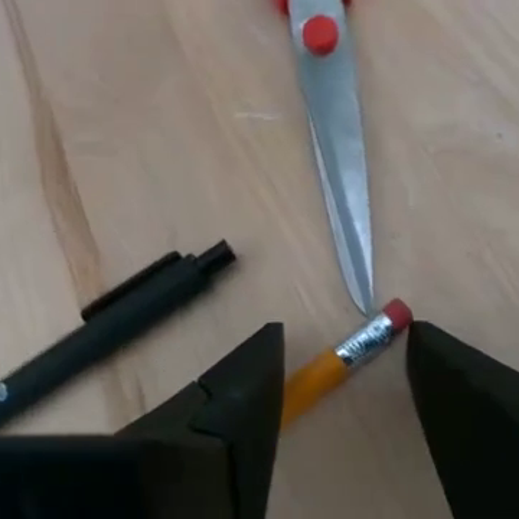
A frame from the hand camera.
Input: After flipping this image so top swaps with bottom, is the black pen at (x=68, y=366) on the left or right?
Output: left
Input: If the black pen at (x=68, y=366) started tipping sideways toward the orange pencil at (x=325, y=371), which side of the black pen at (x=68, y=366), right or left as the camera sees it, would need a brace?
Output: right
